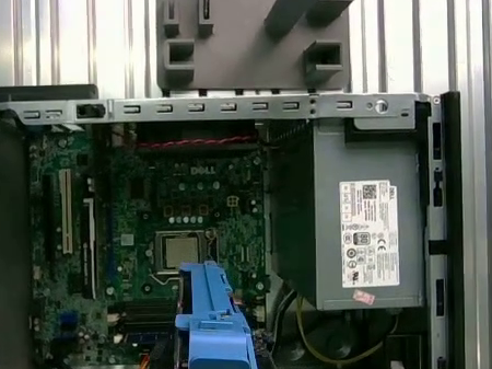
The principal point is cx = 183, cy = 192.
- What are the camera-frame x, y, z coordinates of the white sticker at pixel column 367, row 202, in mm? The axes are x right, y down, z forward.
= (135, 7, 315)
